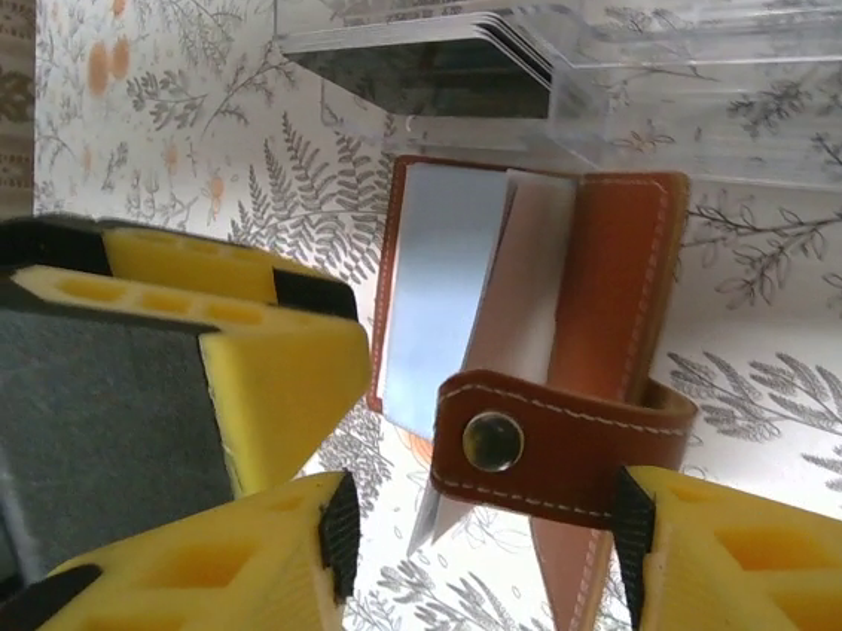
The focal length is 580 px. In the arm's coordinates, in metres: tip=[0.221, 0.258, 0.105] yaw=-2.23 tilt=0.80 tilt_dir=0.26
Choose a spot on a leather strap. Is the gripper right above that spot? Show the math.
Leather strap: at (595, 441)
Going straight down, the gripper lands at: (504, 487)
Offset right in the picture ≈ 0.012 m
Offset up in the picture ≈ 0.008 m
Picture right, in the arm's axes = (cos(yaw), sin(yaw)) = (cos(-2.23), sin(-2.23)) = (-0.612, -0.790)
Picture up, in the arm's axes = (-sin(yaw), cos(yaw)) = (0.790, -0.612)
Move = offset right · picture right + offset up · picture up = 0.012 · (-0.612, -0.790) + 0.008 · (0.790, -0.612) = (-0.001, -0.014) m
Target = tip + move = (0.221, 0.258) + (-0.001, -0.014) = (0.220, 0.244) m
Distance to move = √((-0.001)² + (-0.014)²) = 0.014 m
Lined up (within 0.02 m)? 0.014 < 0.02, so yes
